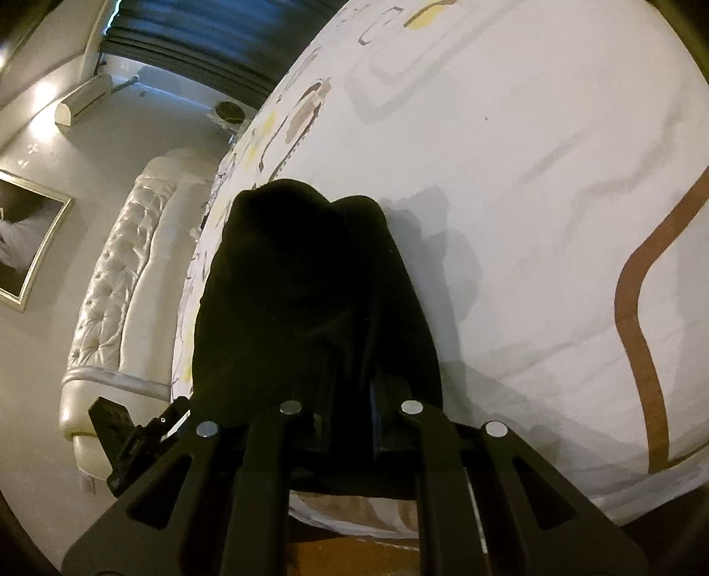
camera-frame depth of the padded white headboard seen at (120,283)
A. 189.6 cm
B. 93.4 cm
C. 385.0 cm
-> B
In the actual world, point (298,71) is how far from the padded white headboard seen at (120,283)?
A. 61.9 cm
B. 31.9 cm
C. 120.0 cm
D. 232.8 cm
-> C
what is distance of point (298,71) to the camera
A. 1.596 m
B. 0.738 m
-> B
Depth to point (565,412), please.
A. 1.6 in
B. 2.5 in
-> B
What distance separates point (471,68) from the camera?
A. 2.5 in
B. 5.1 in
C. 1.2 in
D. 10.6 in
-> B
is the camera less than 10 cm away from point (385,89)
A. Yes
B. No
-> B
